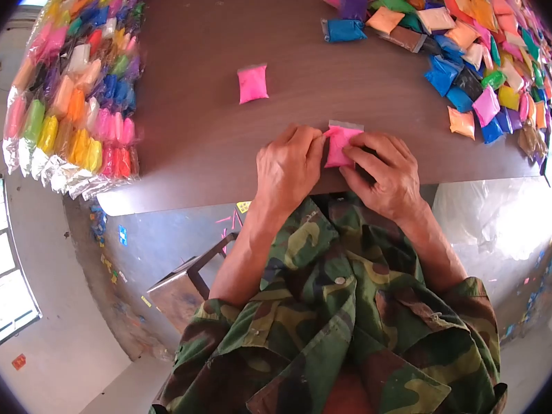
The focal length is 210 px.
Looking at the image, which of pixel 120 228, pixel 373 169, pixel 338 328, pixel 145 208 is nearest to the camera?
pixel 338 328

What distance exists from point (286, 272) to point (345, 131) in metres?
0.27

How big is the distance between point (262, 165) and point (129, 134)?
1.084 feet

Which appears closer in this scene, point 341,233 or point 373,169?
point 373,169

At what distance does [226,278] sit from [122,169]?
11.81 inches

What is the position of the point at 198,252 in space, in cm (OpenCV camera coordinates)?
(-48.3, 28.7, 124.7)

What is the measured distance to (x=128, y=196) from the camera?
45.3 centimetres

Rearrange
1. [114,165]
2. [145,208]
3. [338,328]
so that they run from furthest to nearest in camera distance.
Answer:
[145,208]
[114,165]
[338,328]

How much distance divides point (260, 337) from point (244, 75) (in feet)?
1.23

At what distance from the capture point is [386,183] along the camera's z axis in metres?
0.24

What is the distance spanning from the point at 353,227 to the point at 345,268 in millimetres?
108

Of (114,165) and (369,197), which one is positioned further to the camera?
(114,165)

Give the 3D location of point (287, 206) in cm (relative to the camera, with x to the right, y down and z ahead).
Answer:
(1.5, -0.1, 27.5)

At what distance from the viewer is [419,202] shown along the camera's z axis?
260 mm

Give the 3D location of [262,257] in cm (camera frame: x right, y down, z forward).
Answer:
(-1.9, 7.5, 30.9)

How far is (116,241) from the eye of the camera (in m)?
1.48

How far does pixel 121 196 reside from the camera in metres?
0.46

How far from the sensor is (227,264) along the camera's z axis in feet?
1.04

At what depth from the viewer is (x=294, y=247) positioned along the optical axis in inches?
16.34

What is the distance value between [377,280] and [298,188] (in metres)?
0.18

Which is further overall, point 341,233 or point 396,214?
point 341,233

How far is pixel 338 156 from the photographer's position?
289 millimetres

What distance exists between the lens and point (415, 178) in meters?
0.24
